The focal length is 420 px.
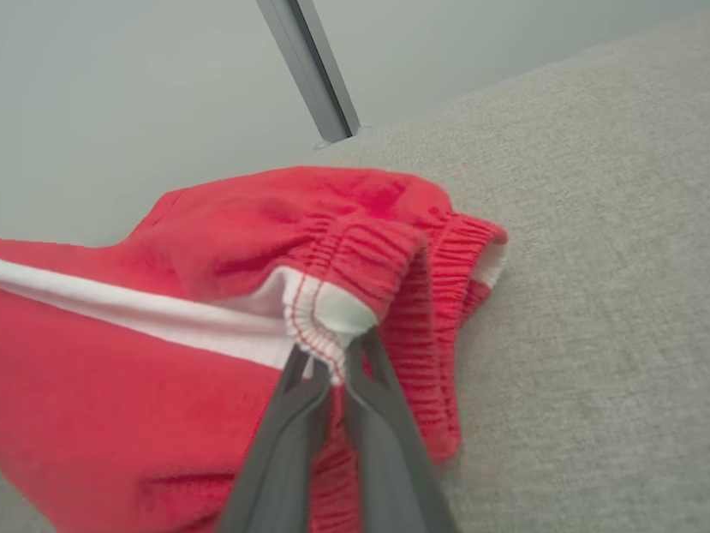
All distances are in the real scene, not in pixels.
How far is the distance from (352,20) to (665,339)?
0.568 meters

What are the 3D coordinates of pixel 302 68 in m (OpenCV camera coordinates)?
(-0.077, -0.285, 0.618)

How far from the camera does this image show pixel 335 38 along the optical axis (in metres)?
0.586

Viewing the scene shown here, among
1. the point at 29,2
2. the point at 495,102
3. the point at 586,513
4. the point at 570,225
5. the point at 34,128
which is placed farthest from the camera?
the point at 34,128

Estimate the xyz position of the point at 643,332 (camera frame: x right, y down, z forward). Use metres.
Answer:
(0.089, 0.021, 0.134)

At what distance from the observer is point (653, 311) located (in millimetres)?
138

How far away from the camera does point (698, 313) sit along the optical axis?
0.434 feet

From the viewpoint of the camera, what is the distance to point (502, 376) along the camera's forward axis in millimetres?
139

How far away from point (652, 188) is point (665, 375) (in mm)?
87

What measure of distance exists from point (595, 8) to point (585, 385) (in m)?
0.601

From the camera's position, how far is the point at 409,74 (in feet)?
2.019

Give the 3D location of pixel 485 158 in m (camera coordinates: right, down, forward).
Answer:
(0.070, -0.058, 0.238)

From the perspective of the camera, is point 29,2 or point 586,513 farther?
point 29,2

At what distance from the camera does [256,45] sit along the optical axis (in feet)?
1.948

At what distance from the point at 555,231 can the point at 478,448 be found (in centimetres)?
9.6

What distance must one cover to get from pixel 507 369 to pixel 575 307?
3.3 cm

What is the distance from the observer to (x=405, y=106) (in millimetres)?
644

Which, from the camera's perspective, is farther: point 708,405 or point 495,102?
point 495,102

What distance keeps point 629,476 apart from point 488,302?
7.0 centimetres

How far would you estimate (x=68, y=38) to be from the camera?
585mm

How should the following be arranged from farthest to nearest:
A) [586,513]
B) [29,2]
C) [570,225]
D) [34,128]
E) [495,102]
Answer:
[34,128], [29,2], [495,102], [570,225], [586,513]

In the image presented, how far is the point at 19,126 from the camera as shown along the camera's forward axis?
0.671m

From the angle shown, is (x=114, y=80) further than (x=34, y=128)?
No
